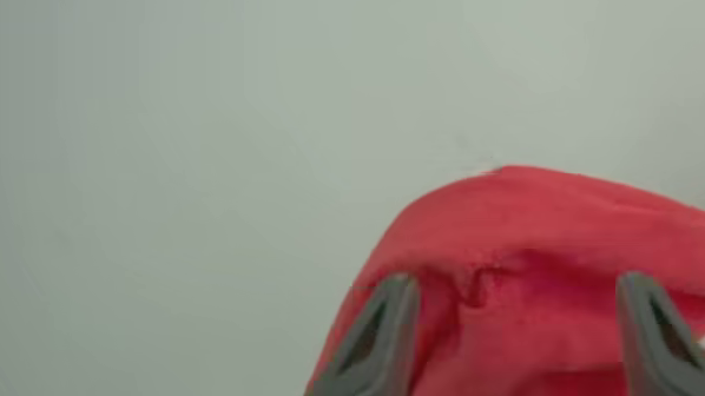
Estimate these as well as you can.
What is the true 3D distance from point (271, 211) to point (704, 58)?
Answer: My estimate is 711 mm.
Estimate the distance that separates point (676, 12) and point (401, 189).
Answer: Looks like 497 mm.
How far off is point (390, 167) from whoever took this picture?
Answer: Estimated at 709 mm.
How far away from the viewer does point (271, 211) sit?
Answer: Somewhere near 673 mm.
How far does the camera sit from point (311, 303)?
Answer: It's 733 mm away.
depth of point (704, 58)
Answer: Around 841 mm.
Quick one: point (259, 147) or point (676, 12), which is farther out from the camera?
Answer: Point (676, 12) is deeper.
